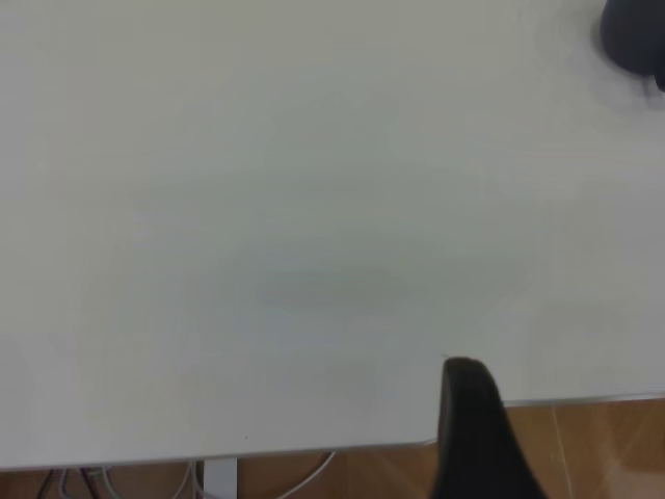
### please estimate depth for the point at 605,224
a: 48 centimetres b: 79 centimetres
a

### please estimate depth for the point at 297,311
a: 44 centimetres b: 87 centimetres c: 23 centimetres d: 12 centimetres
a

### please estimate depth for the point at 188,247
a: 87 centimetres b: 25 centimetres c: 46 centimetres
c

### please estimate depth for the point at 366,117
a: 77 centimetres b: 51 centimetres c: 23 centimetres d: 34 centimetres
b

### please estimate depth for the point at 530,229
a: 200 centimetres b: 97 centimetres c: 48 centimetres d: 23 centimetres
c

